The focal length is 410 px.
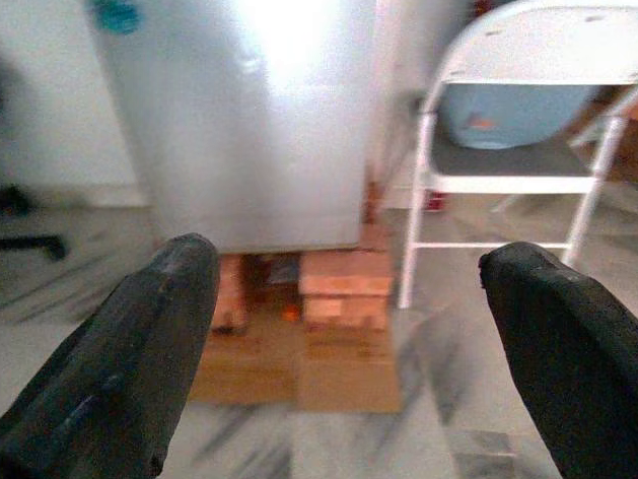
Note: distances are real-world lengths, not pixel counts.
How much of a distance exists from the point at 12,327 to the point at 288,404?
0.721 meters

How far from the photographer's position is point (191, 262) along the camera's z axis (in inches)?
3.33

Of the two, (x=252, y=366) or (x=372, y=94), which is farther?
(x=252, y=366)

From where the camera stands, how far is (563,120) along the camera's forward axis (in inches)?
33.40

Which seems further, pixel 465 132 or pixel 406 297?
pixel 406 297

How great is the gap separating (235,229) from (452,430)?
61.3cm

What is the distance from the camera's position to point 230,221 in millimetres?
859

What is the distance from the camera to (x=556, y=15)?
0.619 m

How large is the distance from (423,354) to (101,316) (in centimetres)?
98.0

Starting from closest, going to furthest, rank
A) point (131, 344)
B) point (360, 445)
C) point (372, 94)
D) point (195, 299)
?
point (131, 344)
point (195, 299)
point (372, 94)
point (360, 445)

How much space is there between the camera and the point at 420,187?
35.55 inches

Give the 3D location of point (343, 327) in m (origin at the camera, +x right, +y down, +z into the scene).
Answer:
(0.059, 0.215, 1.011)

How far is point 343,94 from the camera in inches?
27.35

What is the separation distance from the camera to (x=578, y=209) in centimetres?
93.1

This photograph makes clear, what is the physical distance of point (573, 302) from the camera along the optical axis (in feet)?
0.229

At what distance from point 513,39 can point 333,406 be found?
2.517ft

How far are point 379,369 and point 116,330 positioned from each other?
93.0 centimetres

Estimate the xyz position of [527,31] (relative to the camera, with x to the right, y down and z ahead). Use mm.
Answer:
(332, -330, 647)

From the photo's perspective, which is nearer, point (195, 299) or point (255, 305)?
point (195, 299)

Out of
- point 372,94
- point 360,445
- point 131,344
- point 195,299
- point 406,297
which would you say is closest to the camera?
point 131,344

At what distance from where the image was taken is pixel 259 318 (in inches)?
40.62

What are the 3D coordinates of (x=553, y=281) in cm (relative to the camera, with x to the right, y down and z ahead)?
(4.3, 0.8, 7.5)

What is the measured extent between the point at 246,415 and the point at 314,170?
0.527 m
